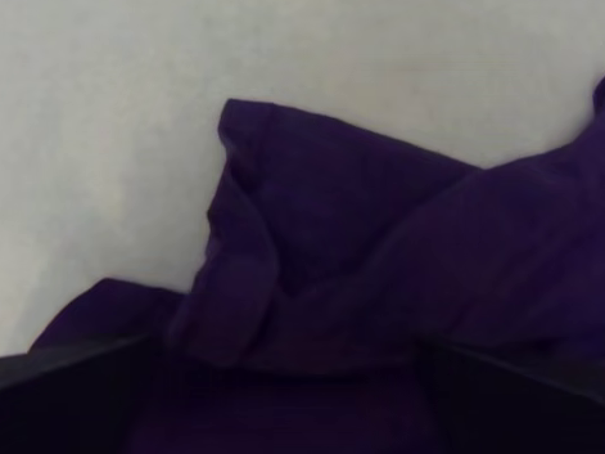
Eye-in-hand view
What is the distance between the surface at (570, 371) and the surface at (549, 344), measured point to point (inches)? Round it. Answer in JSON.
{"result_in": 3}
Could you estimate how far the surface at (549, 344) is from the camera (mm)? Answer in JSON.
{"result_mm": 127}
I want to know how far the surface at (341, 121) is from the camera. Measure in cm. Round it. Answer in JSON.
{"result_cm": 14}
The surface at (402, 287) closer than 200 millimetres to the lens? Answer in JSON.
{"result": true}
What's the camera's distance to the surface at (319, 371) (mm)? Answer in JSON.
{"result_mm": 122}
